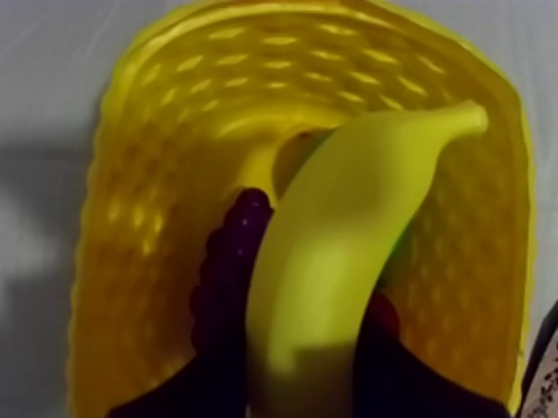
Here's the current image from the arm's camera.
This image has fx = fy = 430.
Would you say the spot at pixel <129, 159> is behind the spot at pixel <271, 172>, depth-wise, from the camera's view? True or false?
false
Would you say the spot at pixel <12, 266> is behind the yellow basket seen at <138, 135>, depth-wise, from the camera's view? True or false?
true
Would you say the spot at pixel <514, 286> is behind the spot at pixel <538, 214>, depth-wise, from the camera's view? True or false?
false
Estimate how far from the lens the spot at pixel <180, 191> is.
It's about 25.1cm away.
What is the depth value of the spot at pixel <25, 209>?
26.8cm or so.
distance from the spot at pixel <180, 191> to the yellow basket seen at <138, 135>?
Close to 5.9cm.
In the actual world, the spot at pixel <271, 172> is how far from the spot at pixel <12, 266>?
That's roughly 19.5cm.
